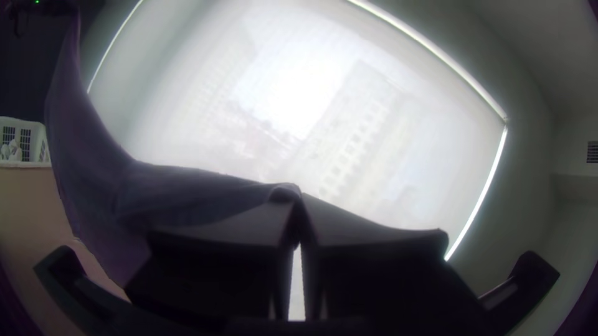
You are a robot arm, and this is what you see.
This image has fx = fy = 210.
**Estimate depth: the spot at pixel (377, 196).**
626 mm

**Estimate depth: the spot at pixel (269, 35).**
658 mm

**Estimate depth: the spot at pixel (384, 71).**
639 mm

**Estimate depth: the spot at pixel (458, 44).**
617 mm

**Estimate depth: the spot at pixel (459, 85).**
628 mm

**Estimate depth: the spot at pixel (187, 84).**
669 mm

